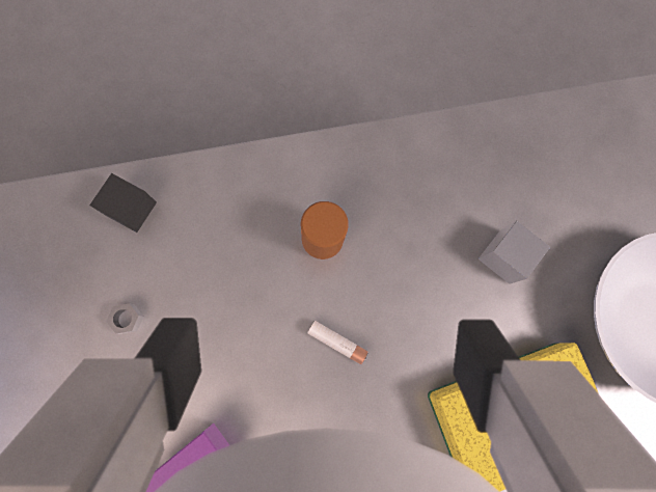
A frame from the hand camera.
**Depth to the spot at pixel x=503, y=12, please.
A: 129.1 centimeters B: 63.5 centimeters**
A

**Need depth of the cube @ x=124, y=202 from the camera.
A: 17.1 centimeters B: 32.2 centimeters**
B

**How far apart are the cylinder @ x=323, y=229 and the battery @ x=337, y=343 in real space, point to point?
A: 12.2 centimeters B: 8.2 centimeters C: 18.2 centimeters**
B

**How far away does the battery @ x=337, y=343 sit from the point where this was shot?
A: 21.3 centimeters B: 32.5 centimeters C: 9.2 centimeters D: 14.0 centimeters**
B

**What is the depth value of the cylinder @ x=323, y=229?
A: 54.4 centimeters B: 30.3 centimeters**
B

